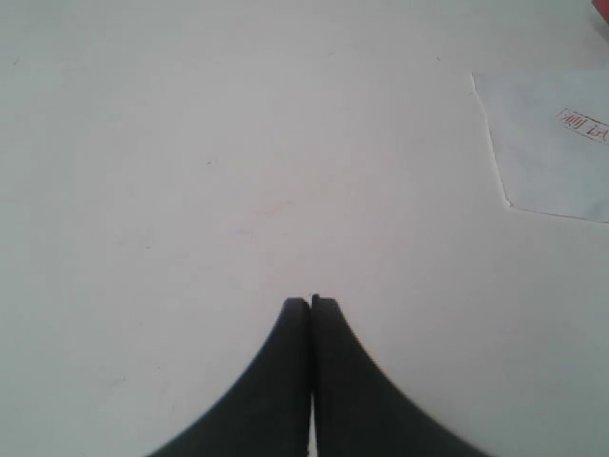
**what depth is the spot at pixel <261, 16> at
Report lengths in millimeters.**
approximately 504 millimeters

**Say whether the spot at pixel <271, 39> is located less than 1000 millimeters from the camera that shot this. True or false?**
true

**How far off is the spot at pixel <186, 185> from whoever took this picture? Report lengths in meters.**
approximately 0.339 meters

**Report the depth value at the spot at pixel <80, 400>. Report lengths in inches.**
approximately 9.4 inches

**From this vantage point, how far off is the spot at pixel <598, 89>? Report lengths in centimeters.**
approximately 39.2 centimeters

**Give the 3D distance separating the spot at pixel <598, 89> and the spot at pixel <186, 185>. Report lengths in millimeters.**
approximately 342 millimeters

